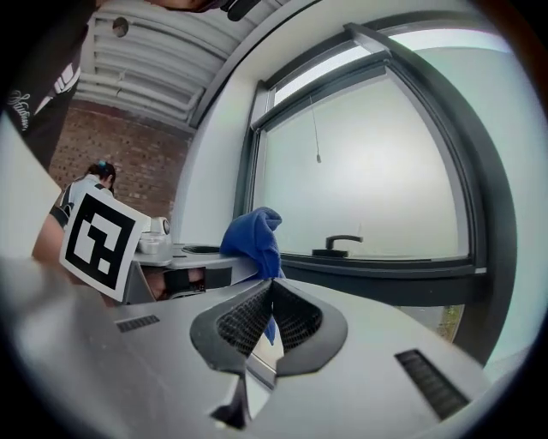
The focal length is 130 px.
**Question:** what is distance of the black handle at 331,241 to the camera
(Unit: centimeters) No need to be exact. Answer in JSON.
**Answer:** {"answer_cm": 37}

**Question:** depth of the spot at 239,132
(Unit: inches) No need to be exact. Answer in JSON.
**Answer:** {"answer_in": 29}

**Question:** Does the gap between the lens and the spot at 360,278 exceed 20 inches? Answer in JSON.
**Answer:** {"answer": false}

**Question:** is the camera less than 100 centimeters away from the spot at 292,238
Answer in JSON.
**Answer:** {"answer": true}

